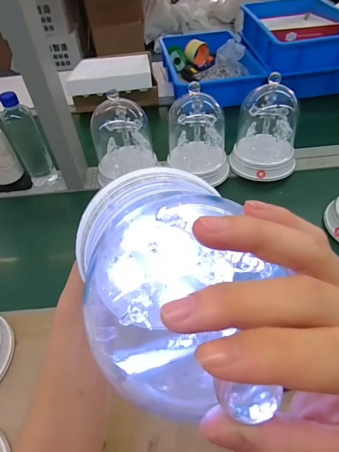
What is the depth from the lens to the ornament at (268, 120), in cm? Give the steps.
Edge pixels: (271, 72), (264, 181)
Real span across the view: about 24.4 cm
Span in the image = sqrt((271 - 264)^2 + (181 - 72)^2) = 109 px
Focal length: about 290 px
Depth = focal length * real span / span in the image = 290 * 24.4 / 109 = 64.9 cm
